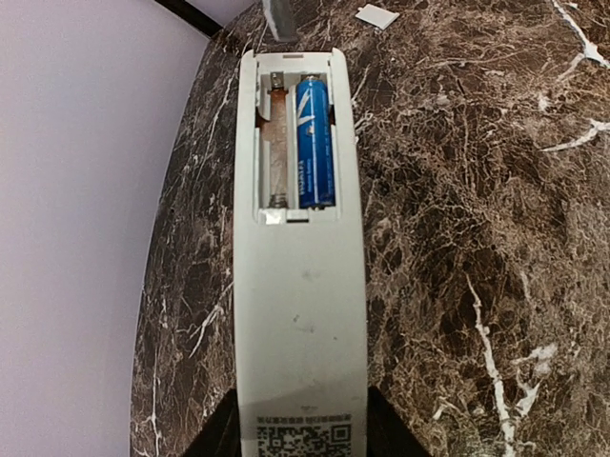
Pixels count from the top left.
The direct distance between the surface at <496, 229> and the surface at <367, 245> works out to 9.4 cm.
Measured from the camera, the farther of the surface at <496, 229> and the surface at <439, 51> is the surface at <439, 51>.
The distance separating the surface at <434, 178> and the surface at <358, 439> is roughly 18.7 cm.
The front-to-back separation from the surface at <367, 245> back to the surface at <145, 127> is 30.6 cm.
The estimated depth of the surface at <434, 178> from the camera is 21.6 cm.
